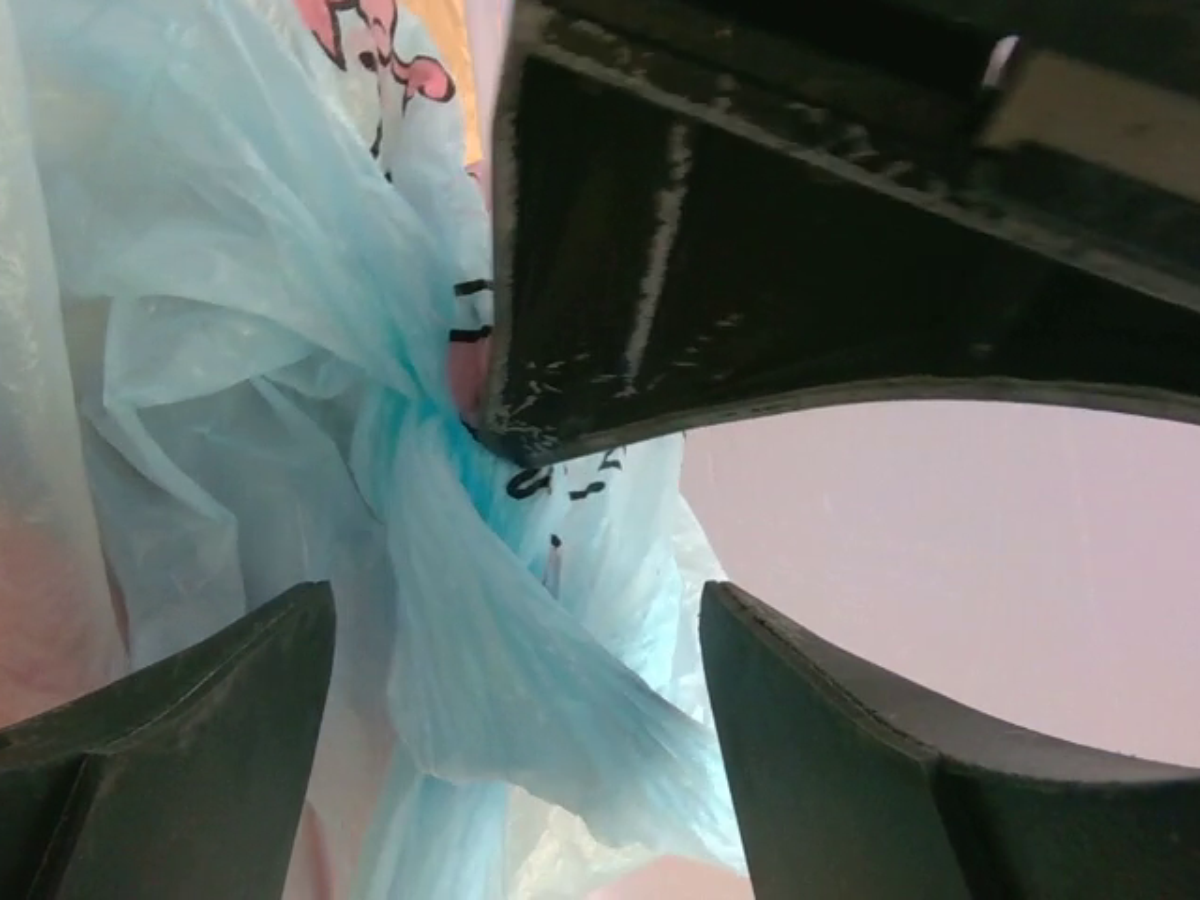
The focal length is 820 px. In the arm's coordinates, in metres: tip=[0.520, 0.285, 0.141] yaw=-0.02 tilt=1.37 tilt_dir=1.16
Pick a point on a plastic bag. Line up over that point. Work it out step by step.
Plastic bag: at (467, 619)
Going straight down, the gripper lands at: (516, 605)
Offset right in the image ≈ -0.003 m
Offset up in the image ≈ -0.003 m
Image right, in the arm's axes = (cos(yaw), sin(yaw)) = (cos(-0.02), sin(-0.02)) = (1.000, -0.020)
Image up, in the arm's axes = (-sin(yaw), cos(yaw)) = (0.020, 1.000)
Move = offset right × image right + offset up × image up = -0.003 × (1.000, -0.020) + (-0.003) × (0.020, 1.000) = (-0.003, -0.003) m
Goal = tip + move = (0.520, 0.285) + (-0.003, -0.003) = (0.517, 0.282) m
Length of the move = √((-0.003)² + (-0.003)²) = 0.004 m
Already lined up (within 0.02 m)? 0.004 < 0.02, so yes
